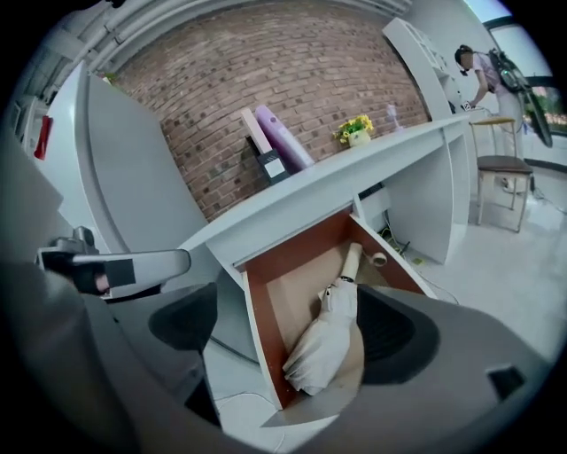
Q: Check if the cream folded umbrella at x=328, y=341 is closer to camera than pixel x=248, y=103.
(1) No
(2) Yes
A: (2) Yes
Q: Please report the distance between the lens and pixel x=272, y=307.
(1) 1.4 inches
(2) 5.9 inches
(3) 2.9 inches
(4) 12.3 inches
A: (4) 12.3 inches
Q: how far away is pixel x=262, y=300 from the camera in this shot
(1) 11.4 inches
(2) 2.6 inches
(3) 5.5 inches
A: (1) 11.4 inches
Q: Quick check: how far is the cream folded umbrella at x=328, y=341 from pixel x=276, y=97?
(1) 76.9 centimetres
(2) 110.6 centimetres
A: (2) 110.6 centimetres
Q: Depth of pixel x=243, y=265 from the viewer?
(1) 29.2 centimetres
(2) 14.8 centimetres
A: (1) 29.2 centimetres
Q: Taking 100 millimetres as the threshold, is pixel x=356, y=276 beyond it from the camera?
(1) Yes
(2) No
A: (1) Yes
